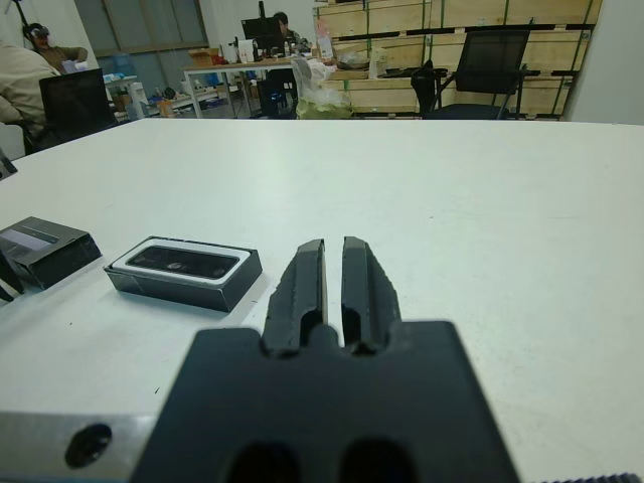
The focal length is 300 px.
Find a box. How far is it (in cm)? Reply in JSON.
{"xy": [182, 287], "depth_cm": 20.7}
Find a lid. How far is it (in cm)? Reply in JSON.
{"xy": [45, 247], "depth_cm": 24.9}
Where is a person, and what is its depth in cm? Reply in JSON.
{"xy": [30, 70], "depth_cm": 163.7}
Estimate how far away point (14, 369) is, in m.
0.179
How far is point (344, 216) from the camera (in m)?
0.309
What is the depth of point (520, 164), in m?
0.386
